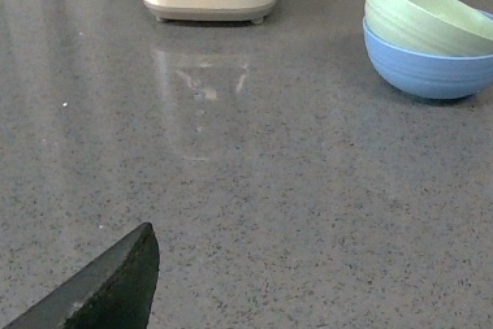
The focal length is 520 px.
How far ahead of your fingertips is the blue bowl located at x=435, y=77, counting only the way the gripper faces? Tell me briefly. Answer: Close to 30.5 centimetres.
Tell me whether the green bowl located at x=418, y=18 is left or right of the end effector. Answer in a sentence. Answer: The answer is right.
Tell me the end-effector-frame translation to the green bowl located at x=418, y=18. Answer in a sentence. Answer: It's 6.6 centimetres to the right, 5.3 centimetres down and 31.1 centimetres forward.
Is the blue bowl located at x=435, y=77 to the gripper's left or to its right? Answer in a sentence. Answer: It's right for the blue bowl located at x=435, y=77.
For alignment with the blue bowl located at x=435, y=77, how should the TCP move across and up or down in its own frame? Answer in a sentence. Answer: To center the blue bowl located at x=435, y=77 on the tool axis, the gripper moves 8.3 centimetres to the right and 9.9 centimetres down.
